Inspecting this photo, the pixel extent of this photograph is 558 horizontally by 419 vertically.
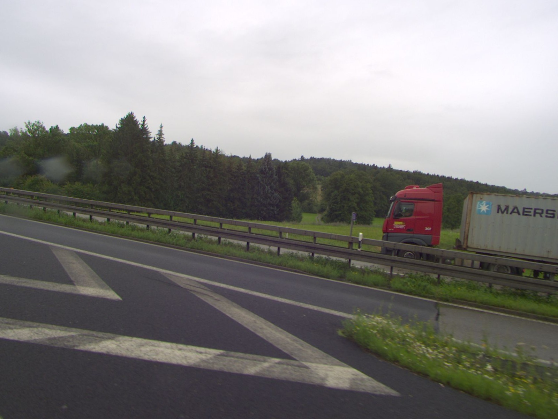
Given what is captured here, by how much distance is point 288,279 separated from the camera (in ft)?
30.3

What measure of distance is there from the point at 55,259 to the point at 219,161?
71818 millimetres

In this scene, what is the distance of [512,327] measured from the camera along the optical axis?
7160mm

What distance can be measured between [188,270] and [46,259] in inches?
121

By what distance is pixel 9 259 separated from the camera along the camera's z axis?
674 centimetres

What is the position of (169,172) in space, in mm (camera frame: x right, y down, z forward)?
(-23357, -7488, 71929)

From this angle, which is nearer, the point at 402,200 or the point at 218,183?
the point at 402,200

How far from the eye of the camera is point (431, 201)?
54.3ft

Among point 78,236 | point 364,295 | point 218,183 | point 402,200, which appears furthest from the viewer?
point 218,183

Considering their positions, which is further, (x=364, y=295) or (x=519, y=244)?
(x=519, y=244)

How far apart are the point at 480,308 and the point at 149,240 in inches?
451

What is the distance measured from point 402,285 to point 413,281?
14.6 inches

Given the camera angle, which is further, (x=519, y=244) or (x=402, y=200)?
(x=402, y=200)

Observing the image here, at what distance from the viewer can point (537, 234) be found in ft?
49.0

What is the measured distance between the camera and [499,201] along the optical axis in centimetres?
1553

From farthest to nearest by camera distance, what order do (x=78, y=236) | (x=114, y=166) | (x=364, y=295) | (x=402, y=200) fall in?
(x=114, y=166) → (x=402, y=200) → (x=78, y=236) → (x=364, y=295)

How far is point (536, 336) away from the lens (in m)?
6.74

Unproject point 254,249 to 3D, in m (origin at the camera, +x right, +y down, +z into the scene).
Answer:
(-1.05, 1.56, 14.04)

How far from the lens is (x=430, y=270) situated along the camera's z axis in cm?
1036

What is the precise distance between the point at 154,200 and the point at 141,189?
3.59 metres

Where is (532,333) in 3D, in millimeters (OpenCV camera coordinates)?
(4854, 2294, 6821)

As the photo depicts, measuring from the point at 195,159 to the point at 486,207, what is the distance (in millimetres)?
66822

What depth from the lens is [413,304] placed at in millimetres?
8119
